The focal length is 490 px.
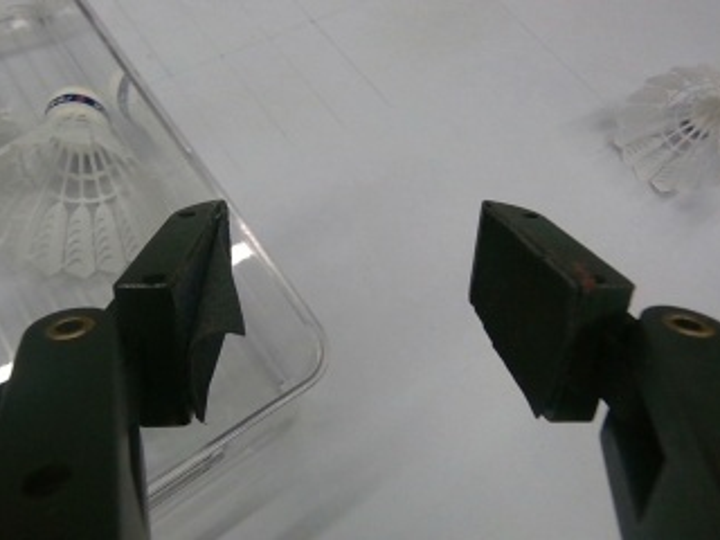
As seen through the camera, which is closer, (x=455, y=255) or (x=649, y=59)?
(x=455, y=255)

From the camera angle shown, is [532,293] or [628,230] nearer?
[532,293]

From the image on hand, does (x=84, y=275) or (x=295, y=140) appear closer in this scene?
(x=84, y=275)

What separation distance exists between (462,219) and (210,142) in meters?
0.130

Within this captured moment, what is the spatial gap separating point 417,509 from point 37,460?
16.1 cm

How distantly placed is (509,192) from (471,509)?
0.503 feet

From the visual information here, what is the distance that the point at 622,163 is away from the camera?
281 mm

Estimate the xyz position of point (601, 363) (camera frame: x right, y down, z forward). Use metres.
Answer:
(0.040, 0.016, 0.083)

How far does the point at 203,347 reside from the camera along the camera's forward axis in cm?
8.7

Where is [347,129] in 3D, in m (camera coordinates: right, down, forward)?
(-0.007, -0.073, 0.253)

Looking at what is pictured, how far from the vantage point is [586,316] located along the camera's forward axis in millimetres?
80

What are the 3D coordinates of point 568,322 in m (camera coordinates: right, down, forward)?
(0.034, 0.009, 0.081)

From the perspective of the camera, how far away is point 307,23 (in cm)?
28.0

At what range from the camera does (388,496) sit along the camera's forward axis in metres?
0.184

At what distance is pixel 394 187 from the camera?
0.244 meters

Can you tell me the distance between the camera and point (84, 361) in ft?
0.213

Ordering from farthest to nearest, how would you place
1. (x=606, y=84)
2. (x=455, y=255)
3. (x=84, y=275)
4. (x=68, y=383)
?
(x=606, y=84) > (x=455, y=255) > (x=84, y=275) > (x=68, y=383)

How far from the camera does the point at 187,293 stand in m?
0.081

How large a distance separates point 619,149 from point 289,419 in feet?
0.779

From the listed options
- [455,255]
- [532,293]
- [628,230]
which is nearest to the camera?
[532,293]

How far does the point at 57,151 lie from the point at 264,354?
12.8 cm

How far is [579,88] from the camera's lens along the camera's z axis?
0.984 ft

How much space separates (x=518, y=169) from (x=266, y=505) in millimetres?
204
